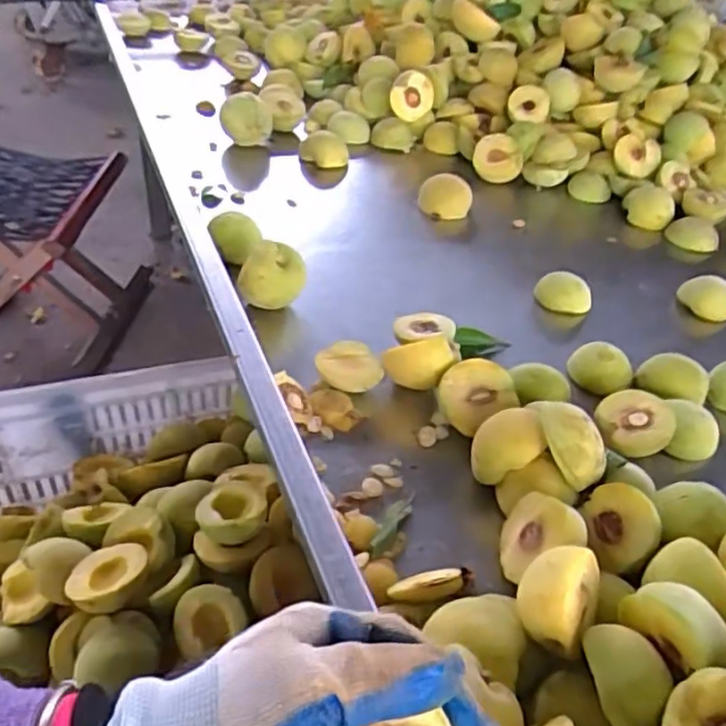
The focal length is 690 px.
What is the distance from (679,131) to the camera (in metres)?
0.867

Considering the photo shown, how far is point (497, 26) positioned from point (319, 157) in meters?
0.338

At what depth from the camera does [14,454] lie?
2.221 ft

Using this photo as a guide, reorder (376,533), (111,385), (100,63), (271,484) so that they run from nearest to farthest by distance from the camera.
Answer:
1. (376,533)
2. (271,484)
3. (111,385)
4. (100,63)

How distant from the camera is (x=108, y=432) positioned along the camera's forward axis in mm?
701

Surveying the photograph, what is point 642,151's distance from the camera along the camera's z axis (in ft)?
2.753

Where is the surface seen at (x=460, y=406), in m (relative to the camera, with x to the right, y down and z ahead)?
(0.071, 0.032, 0.503)

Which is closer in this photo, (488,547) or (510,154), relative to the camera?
(488,547)

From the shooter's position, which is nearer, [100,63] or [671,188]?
[671,188]

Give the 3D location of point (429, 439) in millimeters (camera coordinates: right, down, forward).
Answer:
(49, 57, 504)

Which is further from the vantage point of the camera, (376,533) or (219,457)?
(219,457)

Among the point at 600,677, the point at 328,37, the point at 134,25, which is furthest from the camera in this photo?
the point at 134,25

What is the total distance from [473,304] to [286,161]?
320 millimetres

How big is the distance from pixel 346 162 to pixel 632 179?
342 mm

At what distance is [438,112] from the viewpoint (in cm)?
90.1

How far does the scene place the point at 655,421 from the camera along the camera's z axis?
0.503 metres

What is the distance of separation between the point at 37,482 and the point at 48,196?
0.488 m

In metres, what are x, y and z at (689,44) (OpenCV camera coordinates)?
(0.416, -0.404, 0.888)

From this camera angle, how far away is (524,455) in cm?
44.5

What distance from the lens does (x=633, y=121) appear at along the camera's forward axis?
0.873 metres

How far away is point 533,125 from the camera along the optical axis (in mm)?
852

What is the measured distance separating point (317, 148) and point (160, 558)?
19.31 inches

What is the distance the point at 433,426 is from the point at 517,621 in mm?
187
